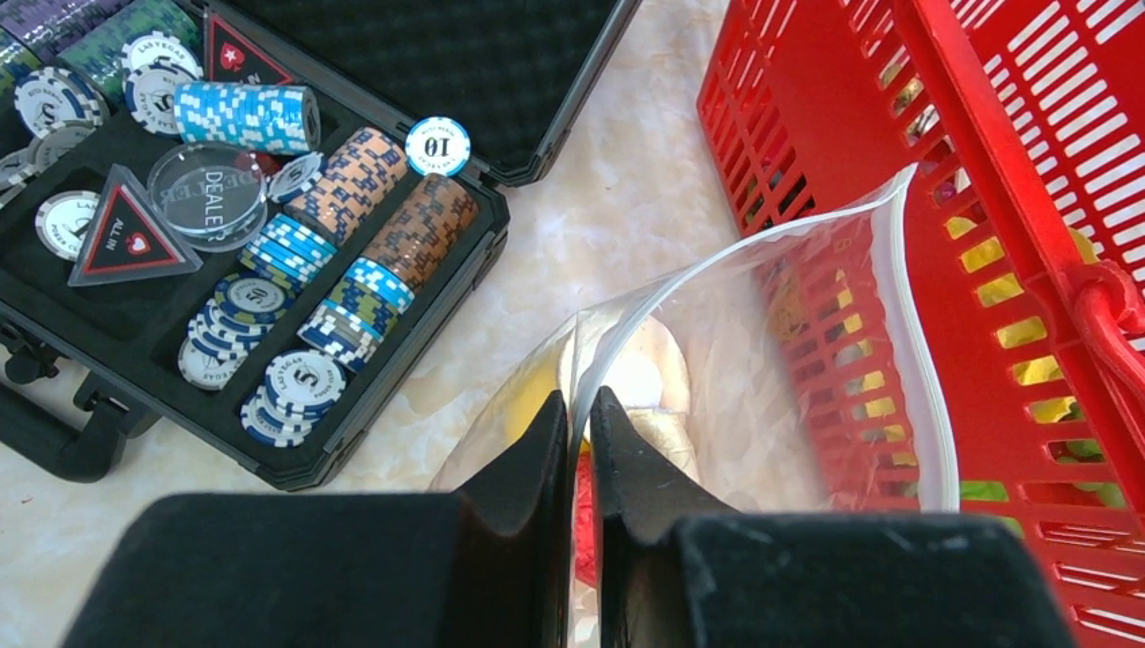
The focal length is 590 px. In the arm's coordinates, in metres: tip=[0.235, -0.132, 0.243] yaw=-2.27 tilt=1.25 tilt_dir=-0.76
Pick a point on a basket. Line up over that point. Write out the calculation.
Basket: pixel (852, 91)
Where the gripper would land: (517, 479)
Error right in the image ≈ 0.144 m
Error up in the image ≈ 0.174 m
Image right, in the arm's axes = (cos(yaw), sin(yaw)) = (cos(-2.27), sin(-2.27)) = (-0.644, -0.765)
Image up, in the arm's axes = (-sin(yaw), cos(yaw)) = (0.765, -0.644)
Move = error right × image right + error up × image up = 0.144 × (-0.644, -0.765) + 0.174 × (0.765, -0.644) = (0.040, -0.222) m
New position = tip + move = (0.235, -0.132) + (0.040, -0.222) = (0.275, -0.354) m
Length of the move = √(0.040² + (-0.222)²) = 0.226 m
Lined up already (within 0.02 m)? 0.226 ≥ 0.02, so no
